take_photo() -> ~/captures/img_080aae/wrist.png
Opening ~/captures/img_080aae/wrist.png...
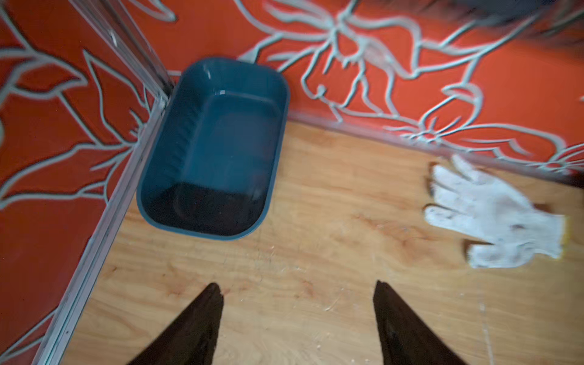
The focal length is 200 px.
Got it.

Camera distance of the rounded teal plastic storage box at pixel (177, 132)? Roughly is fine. 12 inches
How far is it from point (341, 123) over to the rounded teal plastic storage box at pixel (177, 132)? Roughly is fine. 11 inches
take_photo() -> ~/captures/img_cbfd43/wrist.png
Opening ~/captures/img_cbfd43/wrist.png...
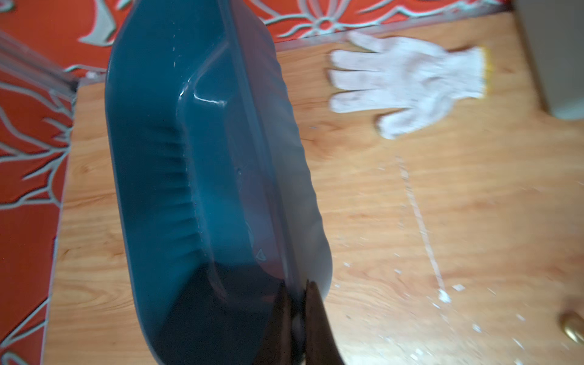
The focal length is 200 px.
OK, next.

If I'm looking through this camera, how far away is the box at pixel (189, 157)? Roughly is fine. 8 inches
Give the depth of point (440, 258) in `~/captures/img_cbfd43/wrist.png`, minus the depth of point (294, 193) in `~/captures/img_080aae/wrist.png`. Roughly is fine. -3 inches
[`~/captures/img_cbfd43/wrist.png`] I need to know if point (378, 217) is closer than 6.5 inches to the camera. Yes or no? no
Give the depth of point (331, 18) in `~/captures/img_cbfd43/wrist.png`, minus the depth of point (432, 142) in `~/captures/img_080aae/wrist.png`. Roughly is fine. -2 inches
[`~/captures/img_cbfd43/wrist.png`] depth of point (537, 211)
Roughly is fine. 10 inches
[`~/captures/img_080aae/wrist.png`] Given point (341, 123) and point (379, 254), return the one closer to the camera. point (379, 254)
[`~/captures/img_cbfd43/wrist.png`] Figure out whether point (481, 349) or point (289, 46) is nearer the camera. point (481, 349)
